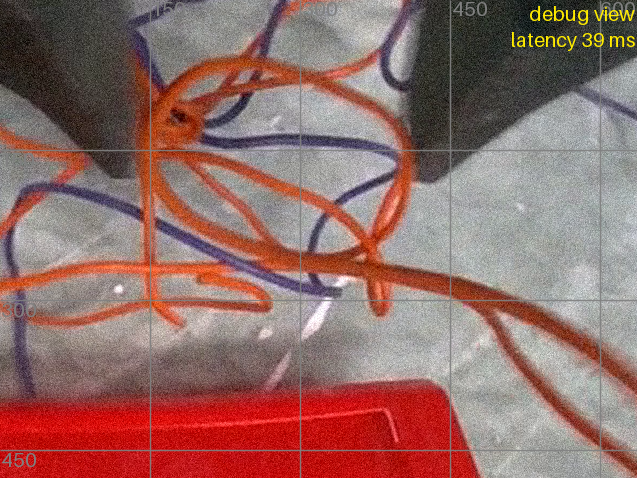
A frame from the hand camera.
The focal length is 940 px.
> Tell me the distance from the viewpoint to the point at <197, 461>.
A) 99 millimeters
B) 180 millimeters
B
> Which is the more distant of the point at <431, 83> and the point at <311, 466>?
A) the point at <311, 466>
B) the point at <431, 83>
A
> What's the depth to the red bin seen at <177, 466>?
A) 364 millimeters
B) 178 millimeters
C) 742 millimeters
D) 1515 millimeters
B
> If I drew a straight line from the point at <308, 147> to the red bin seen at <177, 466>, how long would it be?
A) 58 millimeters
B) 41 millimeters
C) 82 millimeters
C
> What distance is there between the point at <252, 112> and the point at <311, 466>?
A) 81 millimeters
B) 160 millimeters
A
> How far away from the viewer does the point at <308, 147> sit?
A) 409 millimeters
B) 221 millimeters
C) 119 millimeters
B
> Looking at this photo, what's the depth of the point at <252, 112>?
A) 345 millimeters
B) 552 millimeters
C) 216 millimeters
C
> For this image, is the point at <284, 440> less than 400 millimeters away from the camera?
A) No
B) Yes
B
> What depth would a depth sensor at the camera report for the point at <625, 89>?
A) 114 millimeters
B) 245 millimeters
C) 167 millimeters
B
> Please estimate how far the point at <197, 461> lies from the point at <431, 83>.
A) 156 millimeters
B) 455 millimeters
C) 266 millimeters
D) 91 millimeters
D
